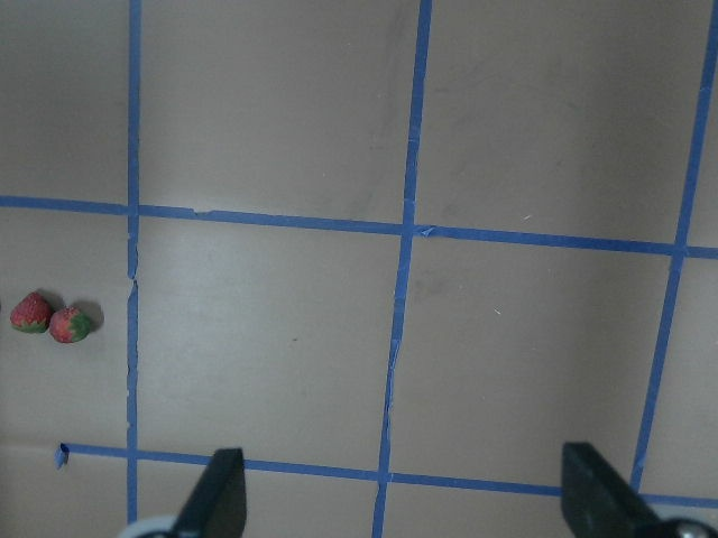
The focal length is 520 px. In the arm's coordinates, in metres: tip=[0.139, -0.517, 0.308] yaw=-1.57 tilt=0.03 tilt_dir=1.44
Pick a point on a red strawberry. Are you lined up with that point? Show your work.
Red strawberry: pixel (30, 314)
Going straight down, the gripper lands at: (388, 299)
Offset right in the image ≈ -0.314 m
Offset up in the image ≈ -0.003 m
Image right, in the arm's axes = (cos(yaw), sin(yaw)) = (cos(-1.57), sin(-1.57)) = (0.001, -1.000)
Image up, in the arm's axes = (-sin(yaw), cos(yaw)) = (1.000, 0.001)
Move = offset right · image right + offset up · image up = -0.314 · (0.001, -1.000) + (-0.003) · (1.000, 0.001) = (-0.003, 0.314) m
Goal = tip + move = (0.139, -0.517) + (-0.003, 0.314) = (0.136, -0.203) m
Length of the move = √((-0.003)² + 0.314²) = 0.314 m
Lined up (within 0.02 m)? 0.314 ≥ 0.02, so no
